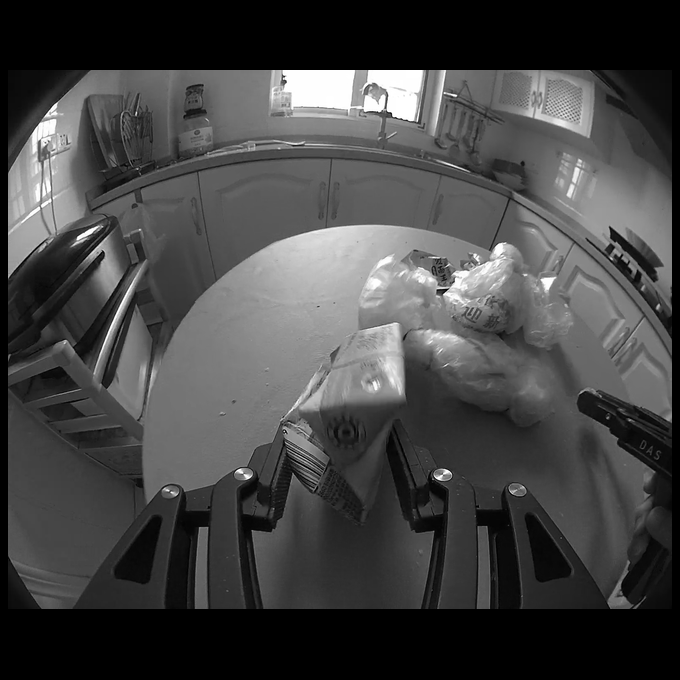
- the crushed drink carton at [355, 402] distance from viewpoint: 3.2 inches
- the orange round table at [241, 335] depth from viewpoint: 7.6 inches
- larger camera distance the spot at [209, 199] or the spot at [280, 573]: the spot at [209, 199]
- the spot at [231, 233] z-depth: 28.8 inches
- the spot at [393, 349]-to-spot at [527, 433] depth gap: 2.2 inches
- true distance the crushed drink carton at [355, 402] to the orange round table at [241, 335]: 5.6 inches
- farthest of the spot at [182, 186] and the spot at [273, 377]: the spot at [182, 186]
